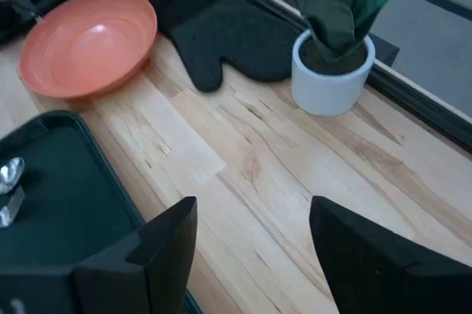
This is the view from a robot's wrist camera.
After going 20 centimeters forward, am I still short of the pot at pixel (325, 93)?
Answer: Yes.
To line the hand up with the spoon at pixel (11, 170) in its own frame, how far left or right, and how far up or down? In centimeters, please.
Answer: Left by 31.9 centimeters, then down by 10.2 centimeters.
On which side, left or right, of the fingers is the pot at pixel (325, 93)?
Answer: Right.
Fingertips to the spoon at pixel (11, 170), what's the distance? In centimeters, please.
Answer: 43.6 centimeters.
